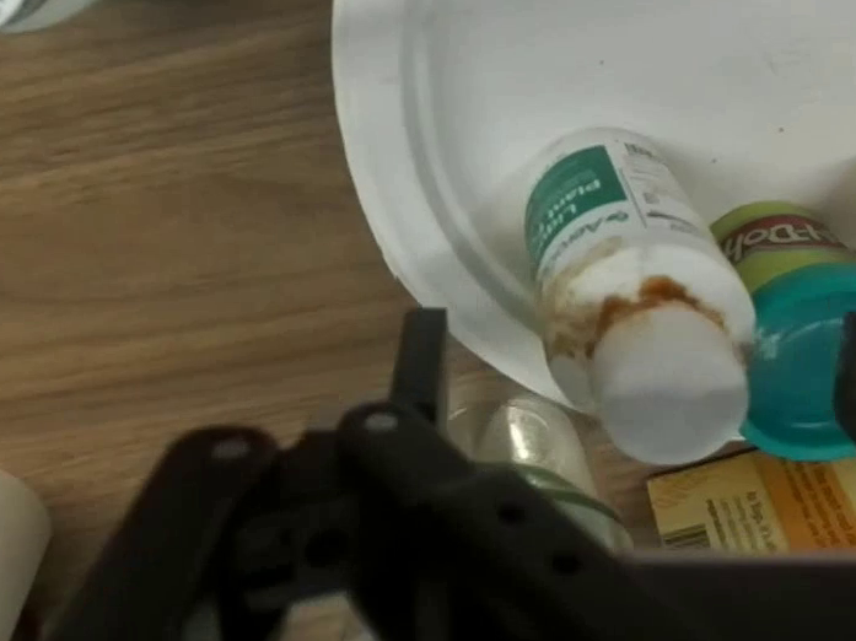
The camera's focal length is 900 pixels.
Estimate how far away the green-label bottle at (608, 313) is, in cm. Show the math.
Physical size ≈ 4.0 cm
Opposite edges: (543, 352), (720, 248)
Size in pixels = √((720 - 543)² + (352 - 248)²) = 205 px
Depth = focal length × physical size / size in pixels = 900 × 4.0 / 205 = 17.6 cm
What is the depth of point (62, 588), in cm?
30.9
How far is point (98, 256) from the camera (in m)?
0.252
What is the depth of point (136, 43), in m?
0.226
